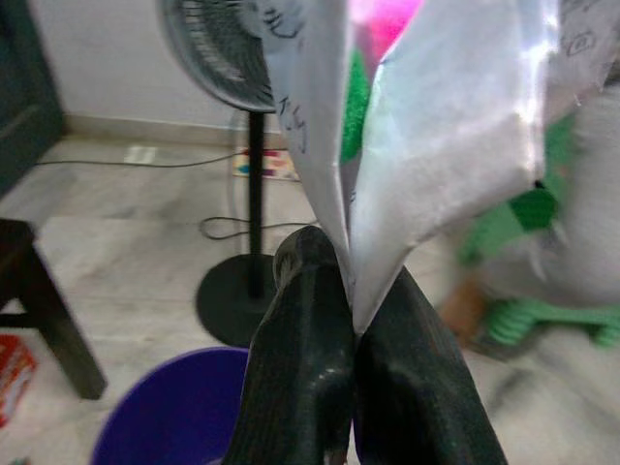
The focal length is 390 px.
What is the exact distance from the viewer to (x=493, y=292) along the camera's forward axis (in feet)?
2.763

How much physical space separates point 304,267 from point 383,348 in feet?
0.060

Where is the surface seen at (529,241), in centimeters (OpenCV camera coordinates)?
(37.9, 1.9, 68.1)

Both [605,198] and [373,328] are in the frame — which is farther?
[605,198]

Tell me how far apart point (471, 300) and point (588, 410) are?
0.317 m

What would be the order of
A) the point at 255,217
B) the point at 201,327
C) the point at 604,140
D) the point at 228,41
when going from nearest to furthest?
the point at 228,41, the point at 604,140, the point at 255,217, the point at 201,327

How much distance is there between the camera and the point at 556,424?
0.820 m

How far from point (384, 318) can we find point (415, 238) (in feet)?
0.045

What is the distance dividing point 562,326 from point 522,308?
8.95 inches

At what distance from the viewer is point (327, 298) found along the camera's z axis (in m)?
0.061

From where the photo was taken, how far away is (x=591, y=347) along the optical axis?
95.7cm

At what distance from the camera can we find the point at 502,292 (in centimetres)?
79.9

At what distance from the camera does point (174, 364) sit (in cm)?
52.7

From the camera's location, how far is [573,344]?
3.146 feet

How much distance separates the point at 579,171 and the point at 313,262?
27.33 inches

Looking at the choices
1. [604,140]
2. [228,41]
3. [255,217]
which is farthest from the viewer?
[255,217]

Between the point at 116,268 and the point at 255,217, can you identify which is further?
the point at 116,268

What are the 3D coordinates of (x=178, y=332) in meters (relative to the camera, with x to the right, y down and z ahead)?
(-0.293, 0.229, 0.886)

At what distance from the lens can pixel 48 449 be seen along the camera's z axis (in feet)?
2.370

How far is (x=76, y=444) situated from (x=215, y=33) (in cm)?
75.0

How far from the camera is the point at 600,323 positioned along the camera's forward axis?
0.947 metres

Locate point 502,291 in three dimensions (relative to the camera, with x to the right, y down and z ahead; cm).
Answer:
(38.6, 12.2, 79.4)

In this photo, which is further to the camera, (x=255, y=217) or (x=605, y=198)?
(x=255, y=217)
